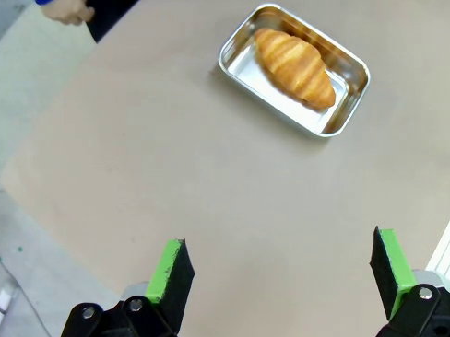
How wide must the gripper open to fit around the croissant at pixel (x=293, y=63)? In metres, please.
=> 0.074 m
